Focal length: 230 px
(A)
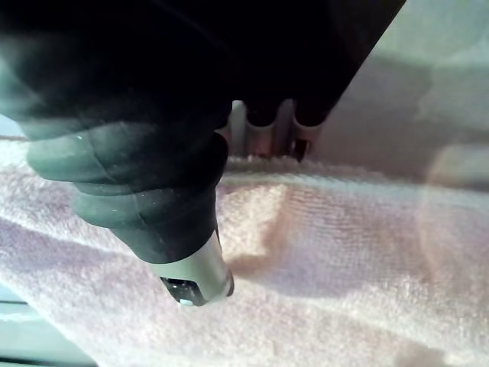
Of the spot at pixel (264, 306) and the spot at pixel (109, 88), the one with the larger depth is the spot at pixel (264, 306).
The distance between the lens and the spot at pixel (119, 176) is 0.054 metres.
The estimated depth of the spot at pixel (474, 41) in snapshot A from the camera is 0.110 metres.
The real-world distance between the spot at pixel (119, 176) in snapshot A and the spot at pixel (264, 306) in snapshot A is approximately 0.096 metres.
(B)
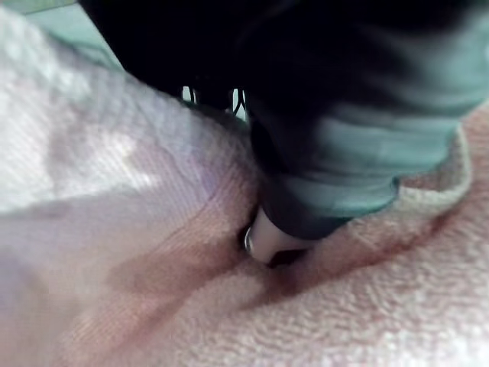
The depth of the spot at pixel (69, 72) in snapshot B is 0.104 metres.
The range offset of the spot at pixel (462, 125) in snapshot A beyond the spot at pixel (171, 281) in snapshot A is 0.044 metres.
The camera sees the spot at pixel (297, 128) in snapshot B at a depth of 0.071 metres.
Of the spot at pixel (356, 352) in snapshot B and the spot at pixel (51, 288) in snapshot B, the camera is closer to the spot at pixel (356, 352) in snapshot B.
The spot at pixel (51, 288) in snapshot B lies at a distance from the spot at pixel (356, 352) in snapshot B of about 0.163 metres.
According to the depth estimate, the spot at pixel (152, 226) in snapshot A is 0.059 metres from the camera.
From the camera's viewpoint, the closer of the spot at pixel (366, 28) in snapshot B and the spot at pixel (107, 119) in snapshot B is the spot at pixel (366, 28) in snapshot B.
